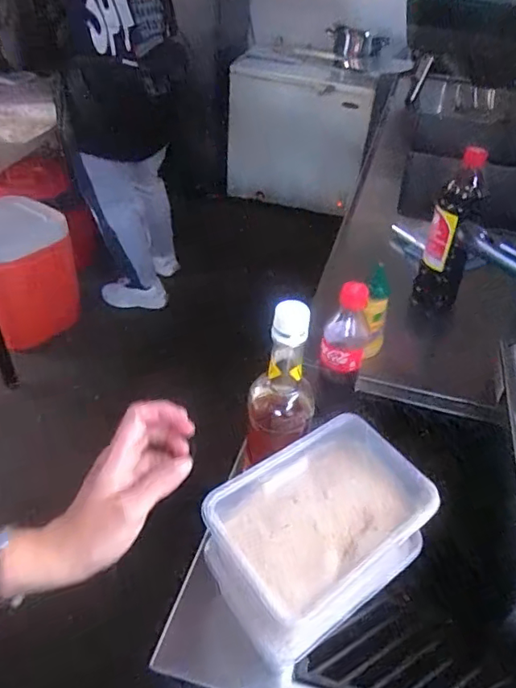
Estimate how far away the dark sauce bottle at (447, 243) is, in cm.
87.0
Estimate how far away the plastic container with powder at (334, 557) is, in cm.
43.9
